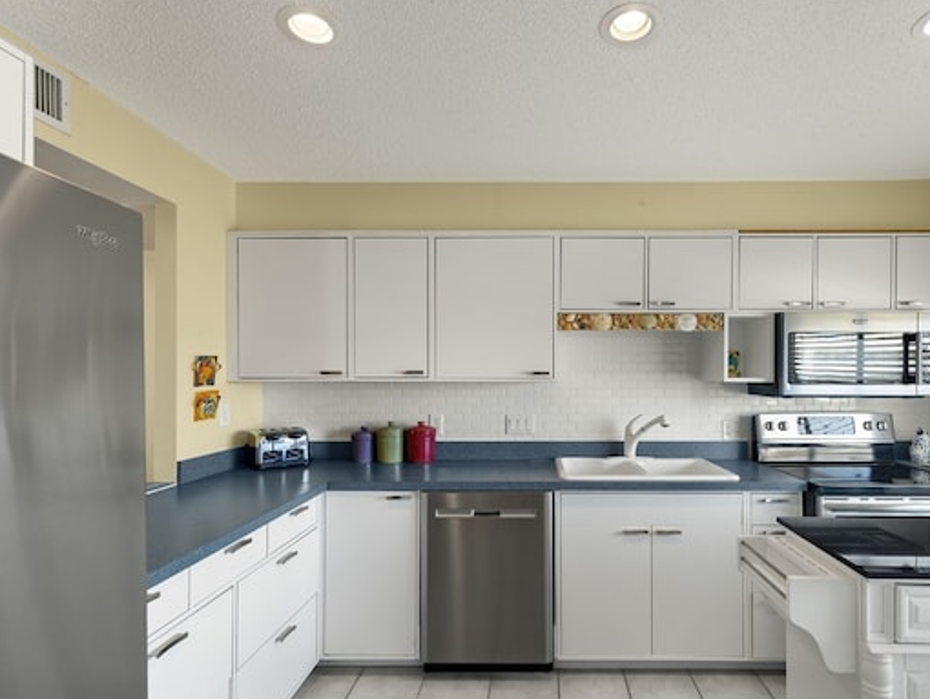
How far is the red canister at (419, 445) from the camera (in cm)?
327.0
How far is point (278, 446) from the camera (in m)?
3.100
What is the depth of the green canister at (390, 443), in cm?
325.6
